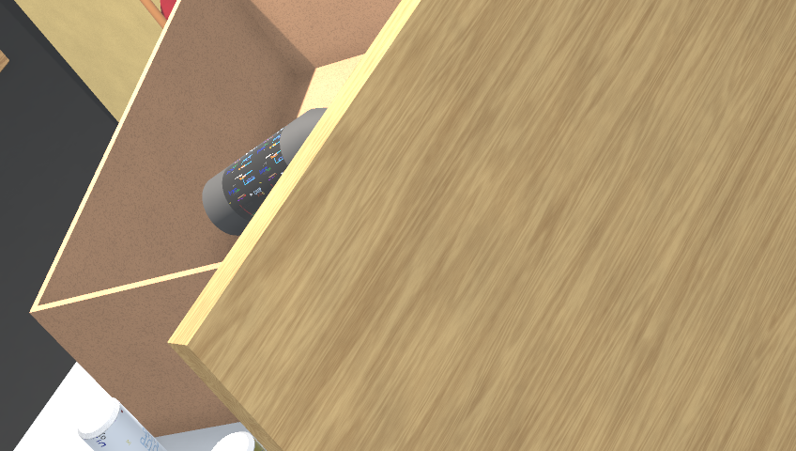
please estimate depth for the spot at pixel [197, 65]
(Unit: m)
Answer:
2.25m
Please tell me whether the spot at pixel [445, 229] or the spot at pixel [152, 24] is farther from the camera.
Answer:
The spot at pixel [152, 24]
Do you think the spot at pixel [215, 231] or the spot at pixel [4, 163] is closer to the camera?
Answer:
The spot at pixel [215, 231]
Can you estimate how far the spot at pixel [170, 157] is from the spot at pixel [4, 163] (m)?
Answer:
2.42m
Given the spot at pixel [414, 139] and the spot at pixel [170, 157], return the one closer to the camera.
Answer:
The spot at pixel [414, 139]
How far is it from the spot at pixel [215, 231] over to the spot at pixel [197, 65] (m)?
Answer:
0.21m
